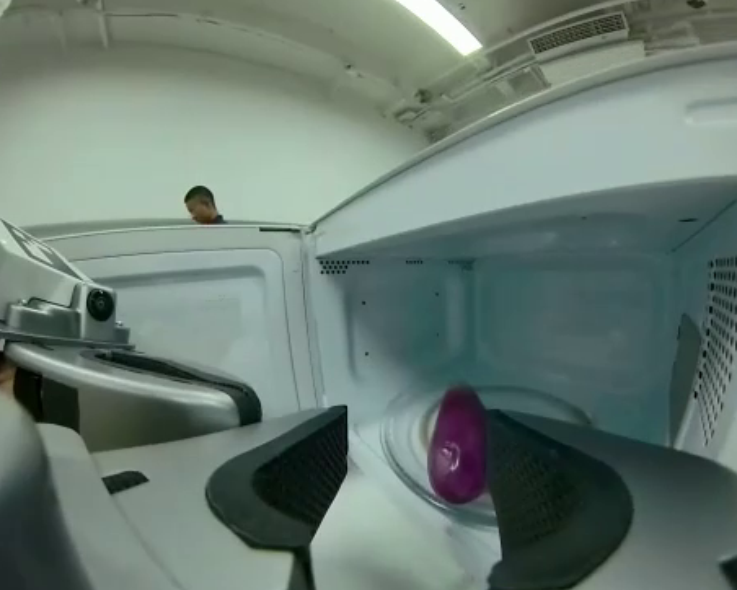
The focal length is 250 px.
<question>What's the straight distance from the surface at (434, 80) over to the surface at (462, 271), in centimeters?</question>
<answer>279.7 cm</answer>
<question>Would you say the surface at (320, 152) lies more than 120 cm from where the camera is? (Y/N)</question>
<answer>Y</answer>
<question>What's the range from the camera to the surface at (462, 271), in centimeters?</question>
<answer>36.5 cm</answer>
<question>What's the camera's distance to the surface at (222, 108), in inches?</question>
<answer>71.4 in</answer>
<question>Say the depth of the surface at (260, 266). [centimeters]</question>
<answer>23.7 cm</answer>
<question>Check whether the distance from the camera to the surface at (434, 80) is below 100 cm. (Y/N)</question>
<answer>N</answer>
